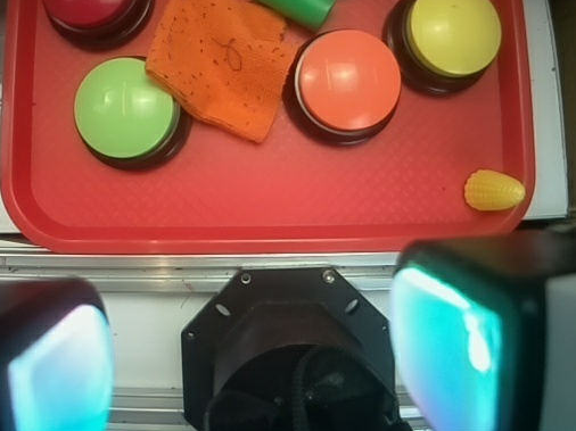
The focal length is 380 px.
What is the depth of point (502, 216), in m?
0.282
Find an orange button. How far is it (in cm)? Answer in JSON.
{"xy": [350, 81], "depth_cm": 25.6}
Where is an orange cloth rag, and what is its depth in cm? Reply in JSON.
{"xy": [231, 57], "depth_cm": 26.2}
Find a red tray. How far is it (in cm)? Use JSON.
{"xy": [251, 213], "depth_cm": 28.7}
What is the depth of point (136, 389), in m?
0.283
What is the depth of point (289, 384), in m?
0.191
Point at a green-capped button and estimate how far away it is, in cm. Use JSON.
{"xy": [125, 109], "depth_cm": 25.2}
